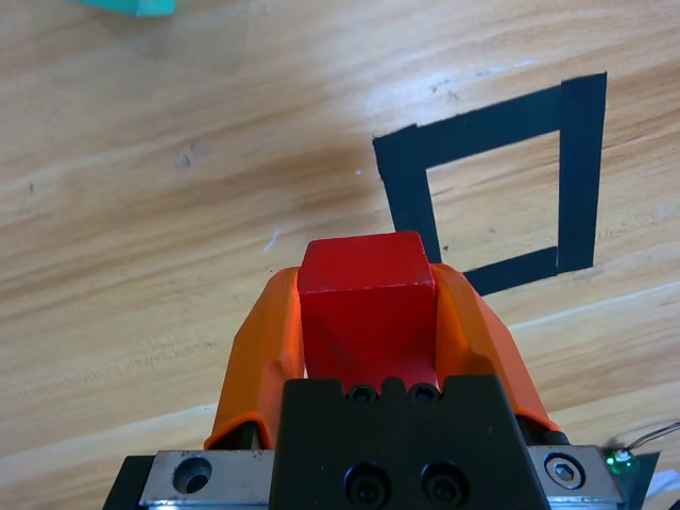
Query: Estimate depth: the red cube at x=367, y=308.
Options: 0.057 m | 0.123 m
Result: 0.123 m
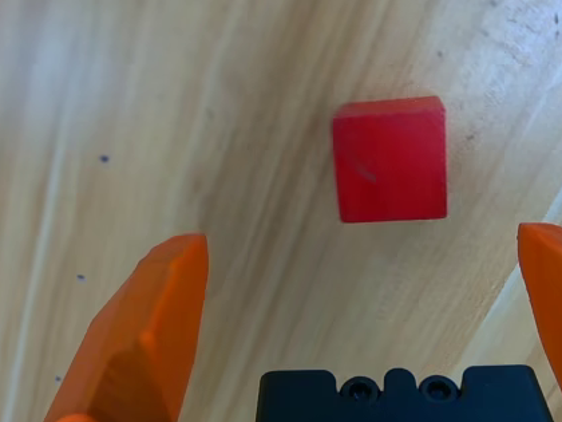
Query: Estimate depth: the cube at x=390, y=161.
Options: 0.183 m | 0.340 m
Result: 0.183 m
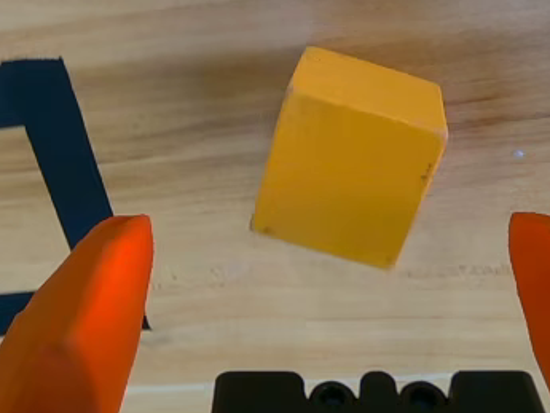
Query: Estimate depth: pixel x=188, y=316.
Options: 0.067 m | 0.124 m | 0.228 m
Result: 0.228 m
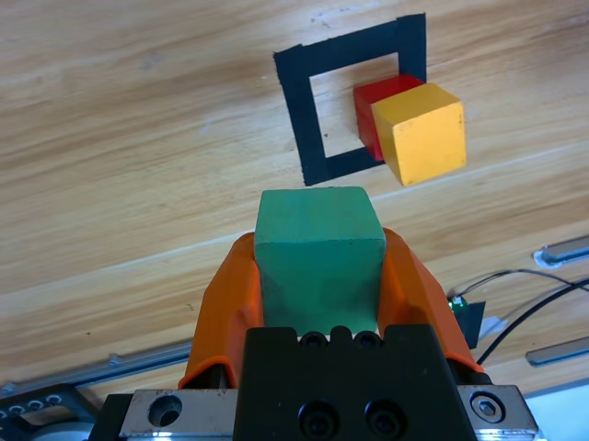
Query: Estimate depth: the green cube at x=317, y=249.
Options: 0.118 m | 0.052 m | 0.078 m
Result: 0.118 m
